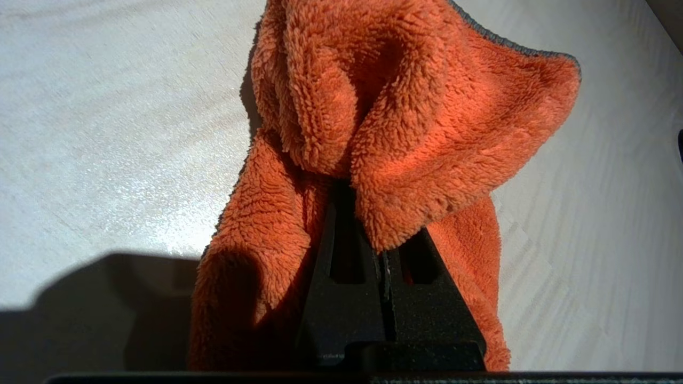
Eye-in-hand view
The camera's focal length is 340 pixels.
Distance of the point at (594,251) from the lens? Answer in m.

That's 0.183 metres.

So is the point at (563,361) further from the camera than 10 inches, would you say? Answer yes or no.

no

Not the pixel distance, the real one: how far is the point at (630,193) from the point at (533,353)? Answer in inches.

I get 5.2 inches.

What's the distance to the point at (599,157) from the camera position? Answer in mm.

That's 206 millimetres.

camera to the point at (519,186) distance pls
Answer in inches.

Estimated at 6.7 inches.

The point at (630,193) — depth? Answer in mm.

About 211 millimetres from the camera.

